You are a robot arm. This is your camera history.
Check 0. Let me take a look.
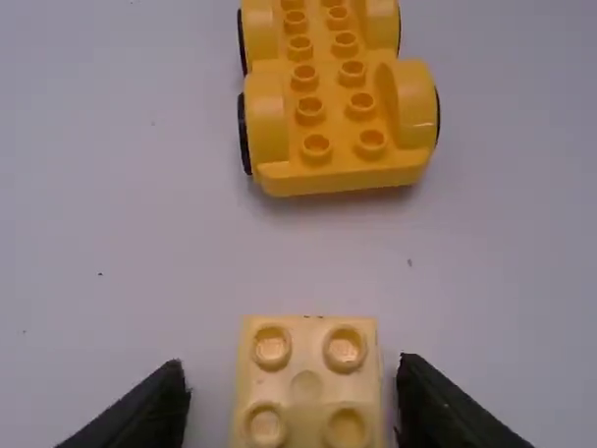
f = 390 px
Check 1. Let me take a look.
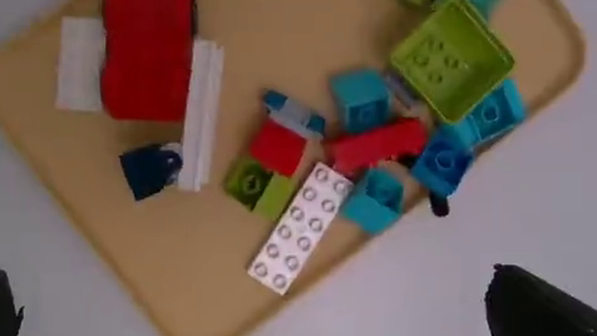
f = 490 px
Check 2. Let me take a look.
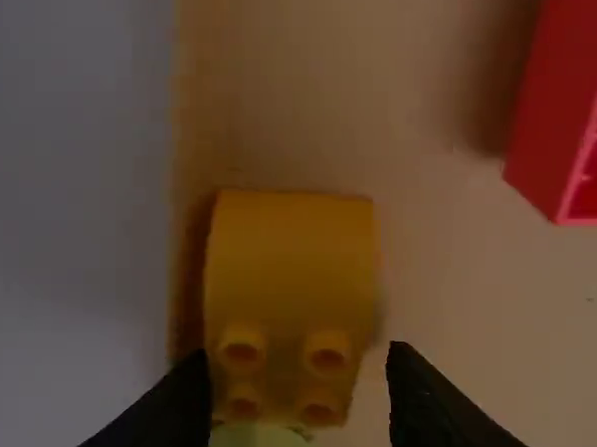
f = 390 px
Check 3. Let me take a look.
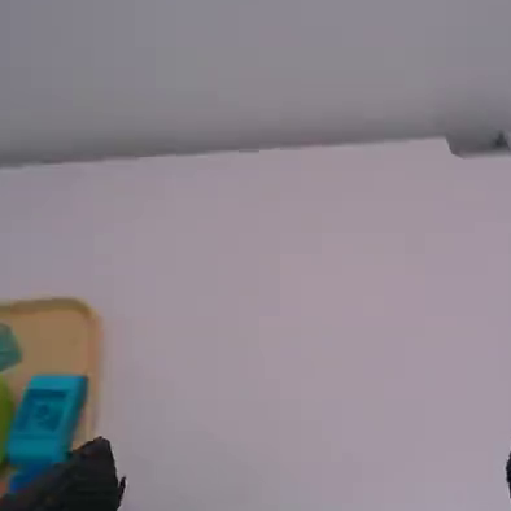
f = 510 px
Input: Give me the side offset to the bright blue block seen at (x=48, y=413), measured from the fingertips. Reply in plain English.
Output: I'd say 17.0 centimetres to the left.
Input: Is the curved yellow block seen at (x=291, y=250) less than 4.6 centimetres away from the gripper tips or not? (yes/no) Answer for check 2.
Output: Yes
